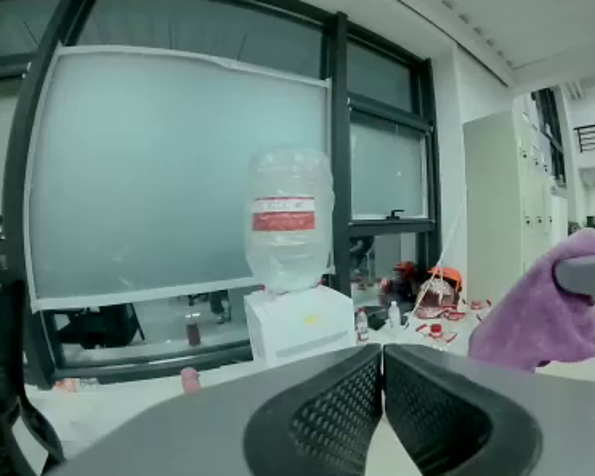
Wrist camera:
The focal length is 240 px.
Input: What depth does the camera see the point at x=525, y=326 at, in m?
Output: Looks like 0.128 meters.
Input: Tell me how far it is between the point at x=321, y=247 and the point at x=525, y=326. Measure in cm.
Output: Close to 63.9 centimeters.
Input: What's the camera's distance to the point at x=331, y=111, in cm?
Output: Roughly 139.3 centimeters from the viewpoint.
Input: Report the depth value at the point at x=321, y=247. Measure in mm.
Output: 759 millimeters or so.
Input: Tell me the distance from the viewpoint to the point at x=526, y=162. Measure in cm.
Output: 109.7 centimeters from the camera.
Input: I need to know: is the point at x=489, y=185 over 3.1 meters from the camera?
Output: nope
